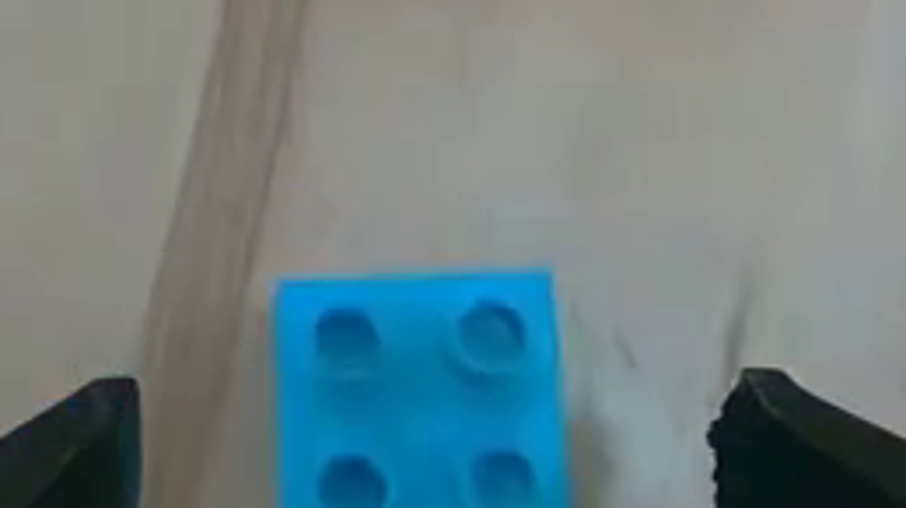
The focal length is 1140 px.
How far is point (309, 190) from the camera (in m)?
0.15
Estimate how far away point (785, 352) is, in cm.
14.6
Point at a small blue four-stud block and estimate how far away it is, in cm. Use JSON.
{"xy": [414, 415], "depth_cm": 12.6}
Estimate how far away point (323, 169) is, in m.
0.15
